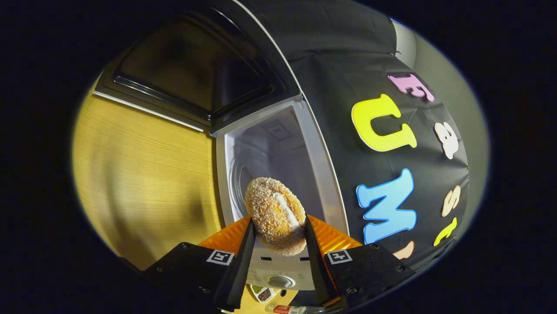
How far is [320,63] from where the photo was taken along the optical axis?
0.547 meters

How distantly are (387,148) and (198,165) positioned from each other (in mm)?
689

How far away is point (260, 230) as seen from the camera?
0.116 metres

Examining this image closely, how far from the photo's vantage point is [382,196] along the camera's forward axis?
1.522ft

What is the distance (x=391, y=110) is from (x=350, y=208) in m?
0.563

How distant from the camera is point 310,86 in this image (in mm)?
586

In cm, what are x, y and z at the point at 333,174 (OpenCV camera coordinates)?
(7.6, 2.2, 18.2)

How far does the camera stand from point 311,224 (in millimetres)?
116

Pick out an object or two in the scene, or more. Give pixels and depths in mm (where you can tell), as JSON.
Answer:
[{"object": "control knob", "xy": [280, 281]}, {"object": "crumb-coated bun", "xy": [275, 214], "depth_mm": 119}, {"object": "dark door window", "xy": [191, 69]}]

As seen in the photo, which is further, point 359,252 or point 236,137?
point 236,137

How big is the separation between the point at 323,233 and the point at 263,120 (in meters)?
0.257

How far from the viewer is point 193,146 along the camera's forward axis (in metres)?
0.259

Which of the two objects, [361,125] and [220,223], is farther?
[361,125]

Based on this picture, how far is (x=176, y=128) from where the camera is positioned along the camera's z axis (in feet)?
0.729

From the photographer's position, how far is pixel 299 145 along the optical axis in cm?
46.4

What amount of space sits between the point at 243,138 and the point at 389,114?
2.176ft

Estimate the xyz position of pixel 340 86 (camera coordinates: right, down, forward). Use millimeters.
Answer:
(310, -419, 558)

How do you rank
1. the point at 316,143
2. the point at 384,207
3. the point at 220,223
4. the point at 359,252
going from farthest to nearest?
the point at 384,207
the point at 220,223
the point at 316,143
the point at 359,252
